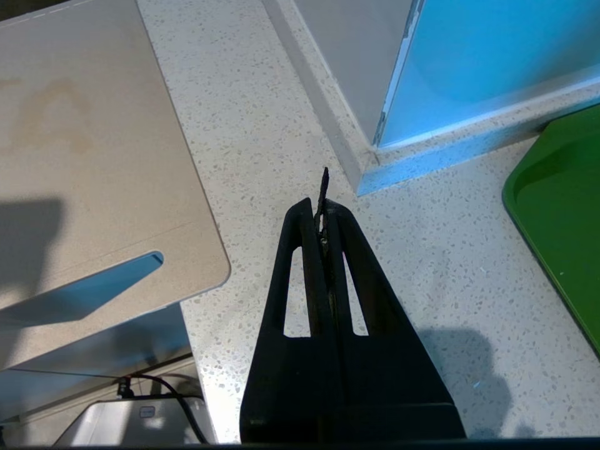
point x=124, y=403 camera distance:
39in.
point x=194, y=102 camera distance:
16in.
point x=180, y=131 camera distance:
15in.
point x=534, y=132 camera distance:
15in.
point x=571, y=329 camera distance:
12in.
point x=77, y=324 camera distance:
12in.
